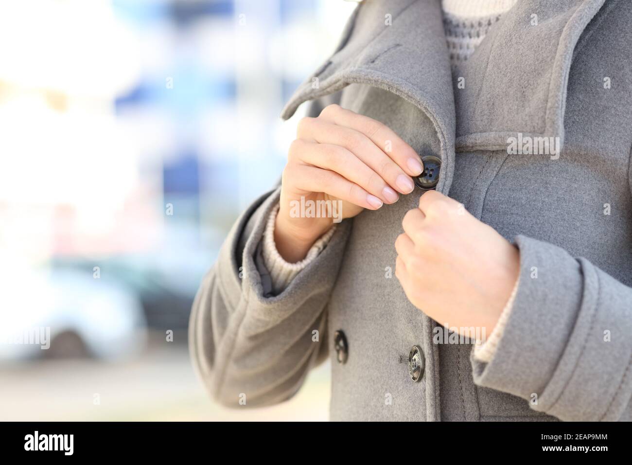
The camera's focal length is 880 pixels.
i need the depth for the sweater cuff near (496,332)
The depth is 60.6 cm.
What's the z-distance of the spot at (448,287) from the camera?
I'd estimate 62.2 cm.
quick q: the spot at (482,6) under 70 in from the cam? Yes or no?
Yes.
